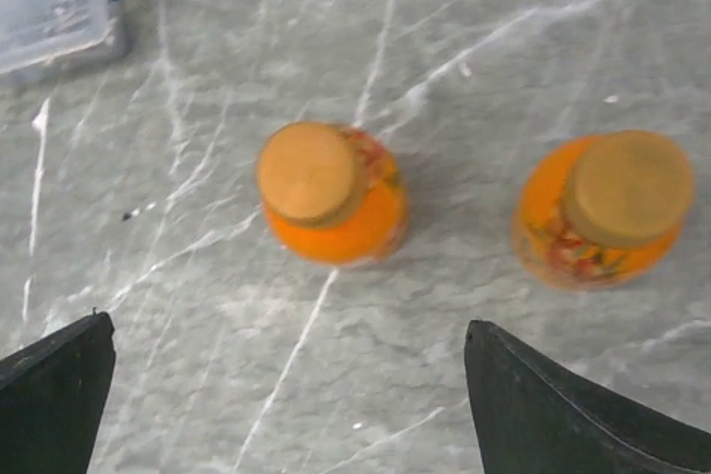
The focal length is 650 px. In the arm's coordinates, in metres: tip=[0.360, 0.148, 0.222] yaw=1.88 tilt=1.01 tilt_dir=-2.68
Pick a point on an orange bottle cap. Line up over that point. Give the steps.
Orange bottle cap: at (632, 186)
Spot straight below the gripper: (396, 331)
Gap right in the picture ≈ 0.096 m
Gap up in the picture ≈ 0.049 m
Picture right, in the arm's axes = (cos(yaw), sin(yaw)) = (cos(1.88), sin(1.88)) = (-0.304, 0.953)
Picture up, in the arm's axes = (-sin(yaw), cos(yaw)) = (-0.953, -0.304)
Move = gap right × picture right + gap up × picture up = 0.096 × (-0.304, 0.953) + 0.049 × (-0.953, -0.304) = (-0.076, 0.077) m
Target = tip + move = (0.360, 0.148) + (-0.076, 0.077) = (0.284, 0.225) m
Distance to move = √((-0.076)² + 0.077²) = 0.108 m
Already lined up (within 0.02 m)? 0.108 ≥ 0.02, so no
